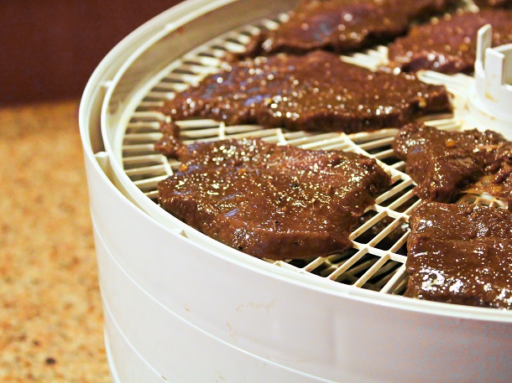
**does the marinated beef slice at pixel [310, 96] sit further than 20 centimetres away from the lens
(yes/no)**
Yes.

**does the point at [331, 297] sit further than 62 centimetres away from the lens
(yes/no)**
No.

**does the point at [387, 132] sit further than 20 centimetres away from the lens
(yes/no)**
Yes.

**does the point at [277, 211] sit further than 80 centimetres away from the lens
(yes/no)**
No.

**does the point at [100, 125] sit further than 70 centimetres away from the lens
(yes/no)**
No.

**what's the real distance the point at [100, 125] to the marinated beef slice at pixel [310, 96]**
9.0 centimetres.

